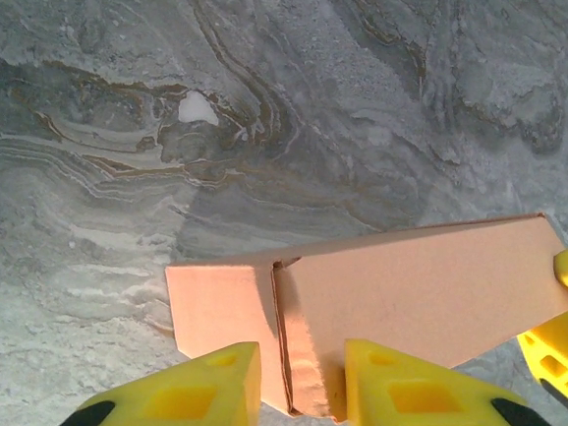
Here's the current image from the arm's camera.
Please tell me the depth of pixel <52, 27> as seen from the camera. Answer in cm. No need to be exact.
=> The camera is 17 cm from pixel <52, 27>.
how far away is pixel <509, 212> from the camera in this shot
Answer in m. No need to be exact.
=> It's roughly 0.35 m from the lens.
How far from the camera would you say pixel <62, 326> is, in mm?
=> Somewhere near 159 mm.
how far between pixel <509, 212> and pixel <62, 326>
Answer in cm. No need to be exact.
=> About 36 cm, straight-line.
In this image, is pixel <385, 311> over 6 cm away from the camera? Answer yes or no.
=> Yes.
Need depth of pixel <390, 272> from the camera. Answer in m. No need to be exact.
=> It's roughly 0.12 m from the lens.
